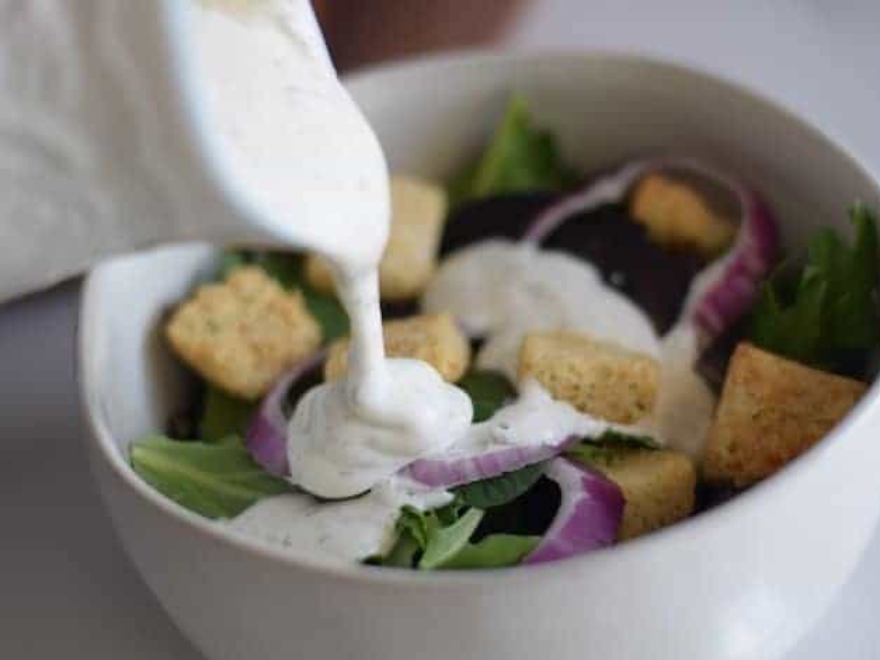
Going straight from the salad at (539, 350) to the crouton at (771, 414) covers 0.046 m.
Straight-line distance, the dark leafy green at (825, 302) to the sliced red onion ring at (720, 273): 0.032 m.
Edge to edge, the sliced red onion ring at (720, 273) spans 0.040 m.
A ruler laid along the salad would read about 0.148 m.
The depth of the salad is 0.436 m.
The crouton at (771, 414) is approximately 0.021 m in width.
